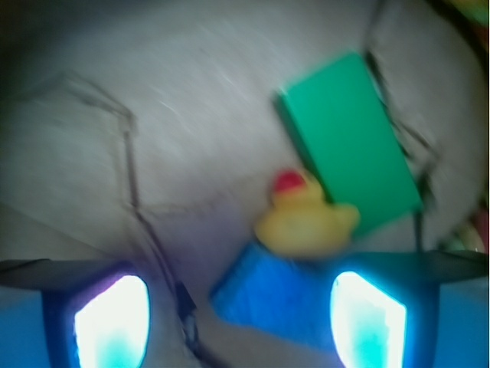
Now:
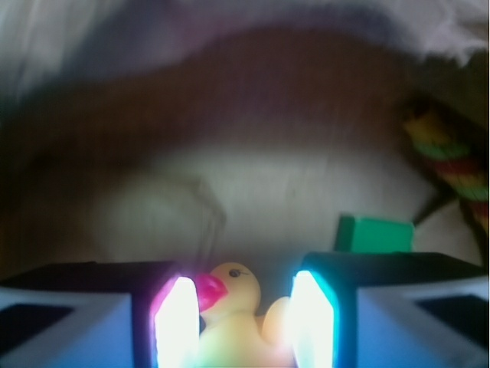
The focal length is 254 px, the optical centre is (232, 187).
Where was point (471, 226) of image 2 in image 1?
[444, 13]
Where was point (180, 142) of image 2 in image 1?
[25, 50]
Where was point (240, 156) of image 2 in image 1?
[104, 32]
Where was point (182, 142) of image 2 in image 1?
[28, 48]
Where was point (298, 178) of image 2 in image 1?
[191, 28]
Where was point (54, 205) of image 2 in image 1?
out of view
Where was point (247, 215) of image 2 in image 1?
[146, 104]
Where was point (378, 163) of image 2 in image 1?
out of view
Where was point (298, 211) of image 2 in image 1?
[208, 73]
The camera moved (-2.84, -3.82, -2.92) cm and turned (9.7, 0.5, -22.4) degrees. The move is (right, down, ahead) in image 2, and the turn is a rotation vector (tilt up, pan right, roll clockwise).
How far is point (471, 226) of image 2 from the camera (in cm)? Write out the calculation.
In image 1: (444, 13)
Lens distortion: too large to triangulate
Depth: about 12.6 cm
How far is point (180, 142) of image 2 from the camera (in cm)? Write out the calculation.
In image 1: (25, 50)
Lens distortion: too large to triangulate
Depth: about 12.0 cm
